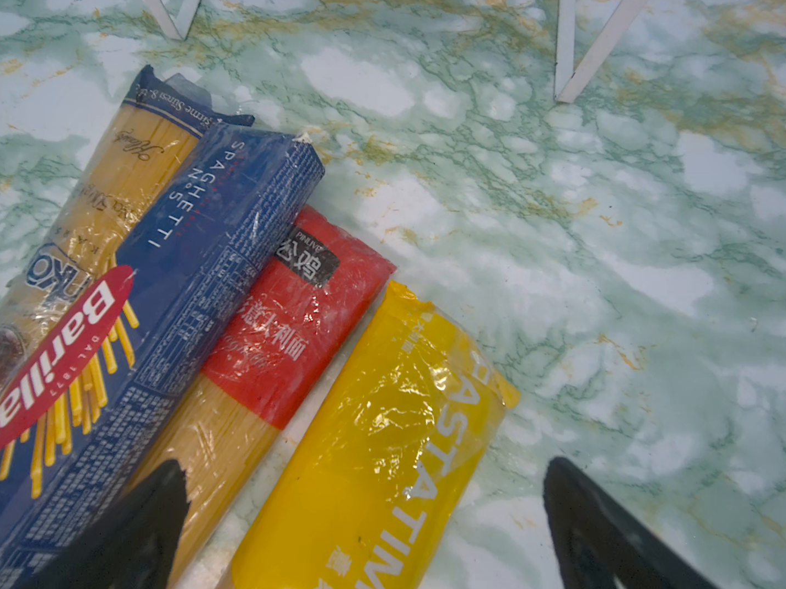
Question: To reach the red-ended bag @ (296,312), which way would the dark-blue Barilla pack need to slide across the image, right or left?
Answer: Right.

Question: Horizontal direction for moving the dark-blue Barilla pack to the yellow-ended bag @ (377,460)? (left/right)
Answer: Right.

Question: Vertically in the image, from the dark-blue Barilla pack to the yellow-ended bag @ (377,460): up or down?
Answer: Down.

Question: If the robot picked up the red-ended bag @ (296,312) and carried it over to the yellow-ended bag @ (377,460), would it move up or down in the image?
Answer: Down.

